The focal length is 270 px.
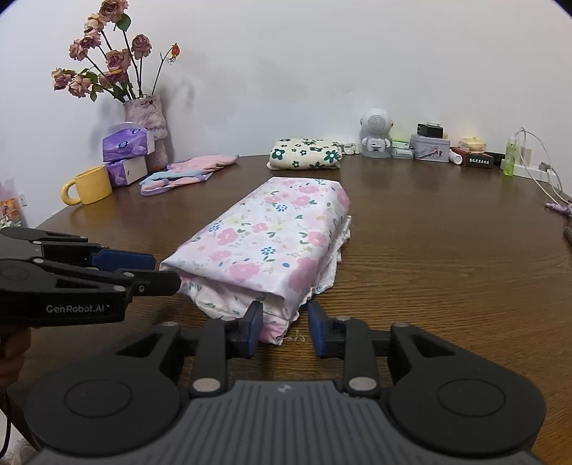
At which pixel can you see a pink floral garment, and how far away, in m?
(268, 243), 0.169 m

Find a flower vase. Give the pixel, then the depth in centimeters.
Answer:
(147, 122), 64.8 centimeters

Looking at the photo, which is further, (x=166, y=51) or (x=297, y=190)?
(x=166, y=51)

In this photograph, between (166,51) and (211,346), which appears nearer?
(211,346)

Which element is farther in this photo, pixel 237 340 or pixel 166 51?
pixel 166 51

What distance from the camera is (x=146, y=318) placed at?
0.647 ft

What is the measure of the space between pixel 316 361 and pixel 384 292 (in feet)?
0.283

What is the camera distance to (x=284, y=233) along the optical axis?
177mm

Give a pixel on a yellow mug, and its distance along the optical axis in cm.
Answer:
[88,186], 51.1 cm

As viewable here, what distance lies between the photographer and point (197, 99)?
70.4 cm

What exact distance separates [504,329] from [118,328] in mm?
315

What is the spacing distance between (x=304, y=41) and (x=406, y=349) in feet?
2.545

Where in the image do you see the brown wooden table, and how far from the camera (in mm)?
(429,268), 226 mm

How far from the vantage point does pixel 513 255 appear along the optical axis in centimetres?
22.6

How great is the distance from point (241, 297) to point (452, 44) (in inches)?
33.40

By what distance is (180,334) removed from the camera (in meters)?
0.083

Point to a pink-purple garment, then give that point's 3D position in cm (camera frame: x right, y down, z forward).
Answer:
(186, 174), at (-22.5, -15.6, 56.1)

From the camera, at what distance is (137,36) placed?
0.468 meters

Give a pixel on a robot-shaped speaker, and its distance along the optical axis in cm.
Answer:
[375,132], 62.6 cm

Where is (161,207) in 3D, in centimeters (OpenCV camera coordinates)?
(-21.9, -6.3, 43.1)

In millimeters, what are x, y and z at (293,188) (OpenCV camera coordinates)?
(7, -48, 232)

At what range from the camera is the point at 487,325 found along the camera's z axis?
6.16 inches

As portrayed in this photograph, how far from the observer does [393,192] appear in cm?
40.5
